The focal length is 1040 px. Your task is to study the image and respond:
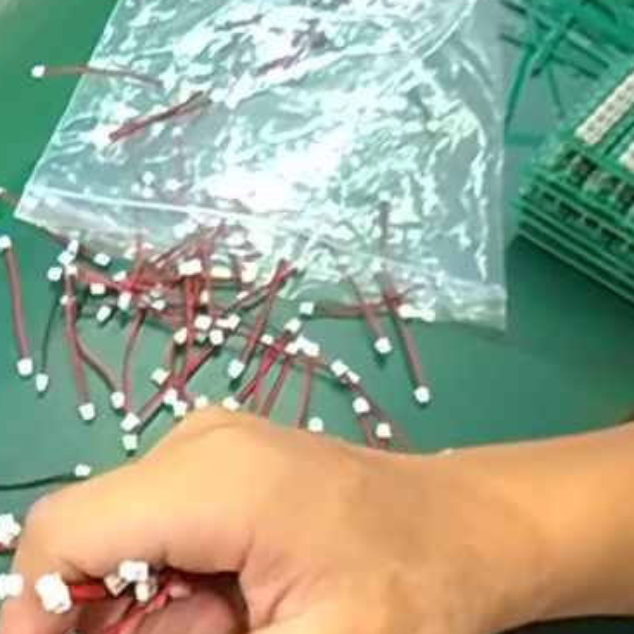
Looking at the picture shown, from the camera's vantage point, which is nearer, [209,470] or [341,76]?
[209,470]

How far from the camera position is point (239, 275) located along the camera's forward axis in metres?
0.376

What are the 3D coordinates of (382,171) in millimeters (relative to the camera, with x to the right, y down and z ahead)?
(26, -58, 412)

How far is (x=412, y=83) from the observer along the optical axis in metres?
0.440

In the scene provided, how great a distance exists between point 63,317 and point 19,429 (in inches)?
1.64

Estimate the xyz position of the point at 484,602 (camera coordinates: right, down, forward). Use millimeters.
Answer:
(37, 63, 241)

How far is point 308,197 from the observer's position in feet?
1.302

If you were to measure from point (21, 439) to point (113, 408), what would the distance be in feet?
0.099

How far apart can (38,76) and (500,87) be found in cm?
19.5

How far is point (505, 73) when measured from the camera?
0.454 meters

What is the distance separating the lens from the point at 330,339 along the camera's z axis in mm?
366

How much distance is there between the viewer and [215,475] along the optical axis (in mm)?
220

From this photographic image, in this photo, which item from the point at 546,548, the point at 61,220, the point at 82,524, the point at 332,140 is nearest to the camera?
the point at 82,524

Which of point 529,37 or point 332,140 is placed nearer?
point 332,140

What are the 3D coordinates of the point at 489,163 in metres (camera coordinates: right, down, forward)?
(0.070, -0.062, 0.420)

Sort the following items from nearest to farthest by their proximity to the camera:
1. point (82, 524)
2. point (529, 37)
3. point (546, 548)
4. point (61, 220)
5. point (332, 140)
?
point (82, 524), point (546, 548), point (61, 220), point (332, 140), point (529, 37)

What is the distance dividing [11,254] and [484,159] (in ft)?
0.621

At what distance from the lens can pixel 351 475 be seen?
0.776 feet

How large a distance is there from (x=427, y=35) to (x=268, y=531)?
0.962 feet

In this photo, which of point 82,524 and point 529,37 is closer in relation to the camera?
point 82,524

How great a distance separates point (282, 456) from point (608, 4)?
0.351 meters

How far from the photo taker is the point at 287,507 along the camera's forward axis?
222 millimetres

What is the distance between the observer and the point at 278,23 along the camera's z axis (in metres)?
0.438
